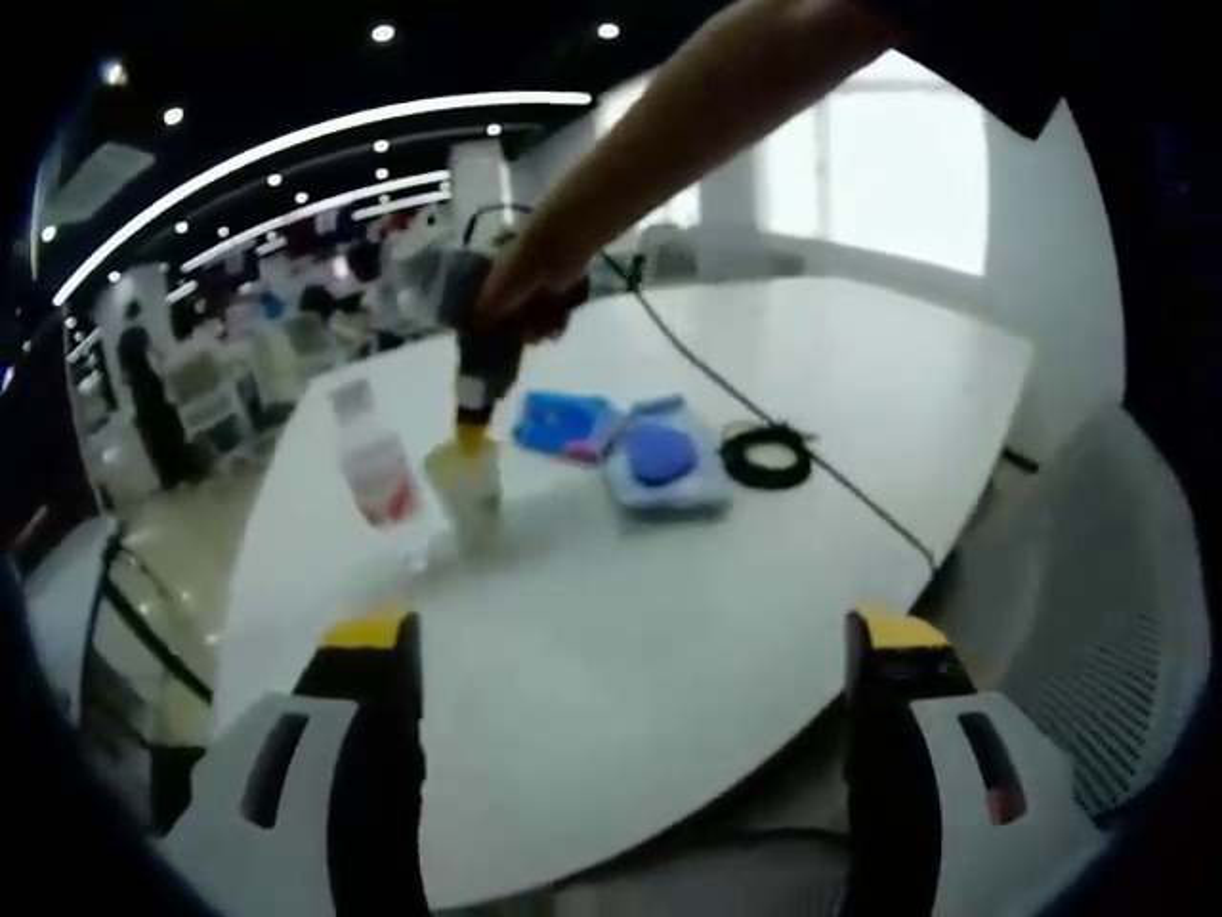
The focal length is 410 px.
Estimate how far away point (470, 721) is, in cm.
20.4
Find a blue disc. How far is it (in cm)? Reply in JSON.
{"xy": [659, 449], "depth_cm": 44.6}
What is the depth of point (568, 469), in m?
0.449
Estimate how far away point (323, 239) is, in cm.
209.6
